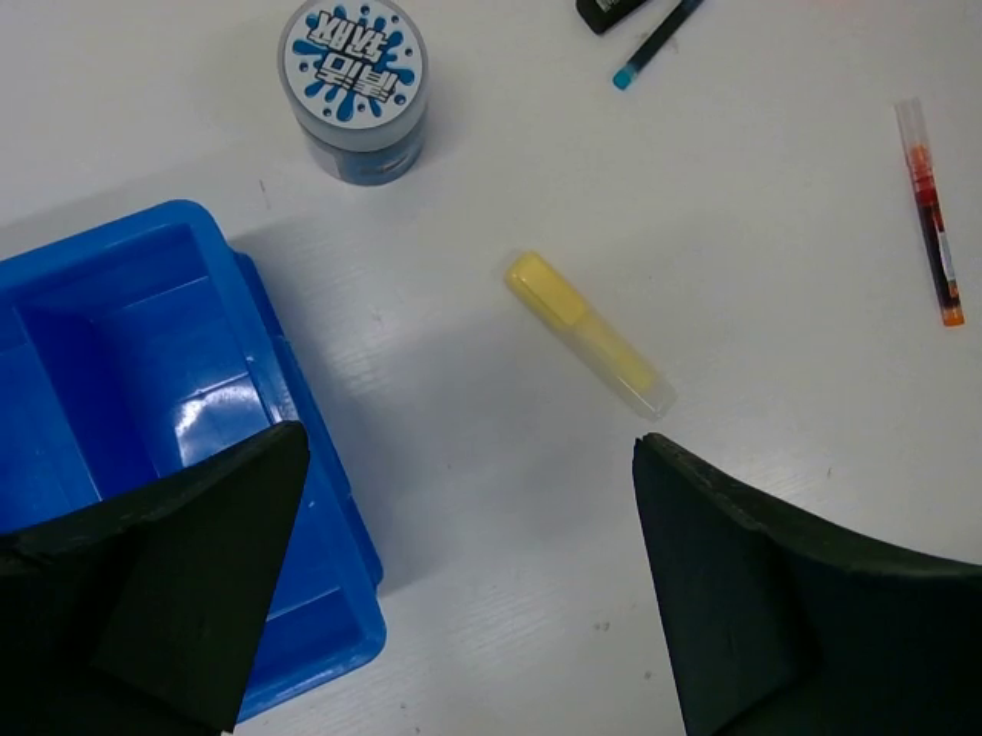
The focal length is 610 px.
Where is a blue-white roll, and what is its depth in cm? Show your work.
Location: (353, 86)
Opposite edges: (286, 92), (427, 92)
Apparent size = 427 − 286 = 141 px
True size ≈ 5.9 cm
Distance from the camera = focal length × true size / apparent size = 610 × 5.9 / 141 = 25.5 cm
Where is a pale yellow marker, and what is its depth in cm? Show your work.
Location: (591, 335)
Opposite edges: (513, 261), (664, 411)
Apparent size = √((664 − 513)² + (411 − 261)²) = 213 px
True size ≈ 11.9 cm
Distance from the camera = focal length × true size / apparent size = 610 × 11.9 / 213 = 34.1 cm
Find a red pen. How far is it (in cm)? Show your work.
Location: (930, 207)
Opposite edges: (906, 102), (952, 325)
Apparent size = √((952 − 906)² + (325 − 102)²) = 228 px
True size ≈ 14.1 cm
Distance from the camera = focal length × true size / apparent size = 610 × 14.1 / 228 = 37.7 cm
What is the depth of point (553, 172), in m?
0.335
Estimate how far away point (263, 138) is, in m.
0.313
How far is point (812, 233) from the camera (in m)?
0.357
